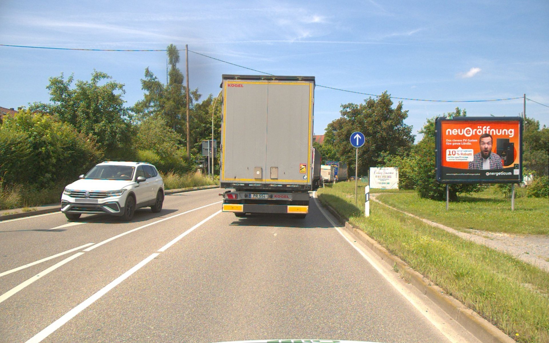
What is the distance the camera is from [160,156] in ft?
110

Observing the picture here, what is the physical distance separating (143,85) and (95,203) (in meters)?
37.8

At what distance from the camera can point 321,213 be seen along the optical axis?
17.4 meters

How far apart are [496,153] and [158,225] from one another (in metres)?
15.6

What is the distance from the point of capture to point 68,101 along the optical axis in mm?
24820

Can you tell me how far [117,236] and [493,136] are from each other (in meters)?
17.0

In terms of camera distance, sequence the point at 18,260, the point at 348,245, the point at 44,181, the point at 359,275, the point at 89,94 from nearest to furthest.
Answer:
the point at 359,275
the point at 18,260
the point at 348,245
the point at 44,181
the point at 89,94

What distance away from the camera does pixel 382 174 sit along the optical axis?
1561 inches

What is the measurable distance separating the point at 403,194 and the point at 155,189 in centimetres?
2026

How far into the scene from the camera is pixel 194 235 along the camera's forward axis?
10865mm

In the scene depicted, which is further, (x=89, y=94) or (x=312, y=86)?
(x=89, y=94)

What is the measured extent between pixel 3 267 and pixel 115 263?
5.31 feet

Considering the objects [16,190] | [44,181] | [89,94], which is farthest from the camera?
[89,94]

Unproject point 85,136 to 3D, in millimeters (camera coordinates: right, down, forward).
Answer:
(-9883, -1576, 23522)

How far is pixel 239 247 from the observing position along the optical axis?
9.22 m

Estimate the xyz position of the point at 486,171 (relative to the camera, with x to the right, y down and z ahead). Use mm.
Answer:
(9284, 124, 20683)

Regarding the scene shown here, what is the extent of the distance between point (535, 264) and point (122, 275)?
7665 millimetres

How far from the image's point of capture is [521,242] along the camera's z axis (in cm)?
1311

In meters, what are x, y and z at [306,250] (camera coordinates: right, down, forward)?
(0.55, 1.52, 9.05)

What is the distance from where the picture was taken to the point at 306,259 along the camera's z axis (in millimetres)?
8045

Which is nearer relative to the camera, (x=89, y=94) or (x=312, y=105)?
(x=312, y=105)

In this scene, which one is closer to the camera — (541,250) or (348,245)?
(348,245)

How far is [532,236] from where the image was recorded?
1445 centimetres
